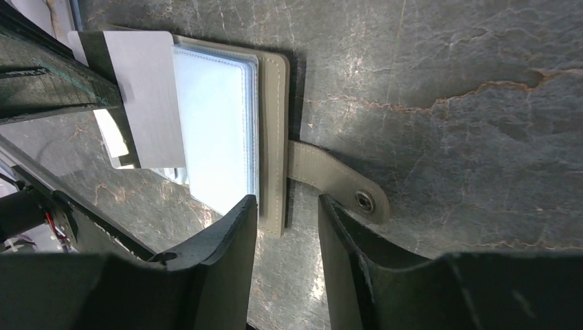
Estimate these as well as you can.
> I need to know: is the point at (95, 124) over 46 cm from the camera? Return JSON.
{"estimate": false}
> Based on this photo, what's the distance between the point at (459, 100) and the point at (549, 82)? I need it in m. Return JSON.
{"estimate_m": 0.023}
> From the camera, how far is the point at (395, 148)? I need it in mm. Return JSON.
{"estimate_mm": 121}
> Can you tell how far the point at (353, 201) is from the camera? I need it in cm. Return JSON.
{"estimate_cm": 13.8}
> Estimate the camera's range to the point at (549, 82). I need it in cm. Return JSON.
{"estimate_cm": 8.7}
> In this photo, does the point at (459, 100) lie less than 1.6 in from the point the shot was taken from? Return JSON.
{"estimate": false}
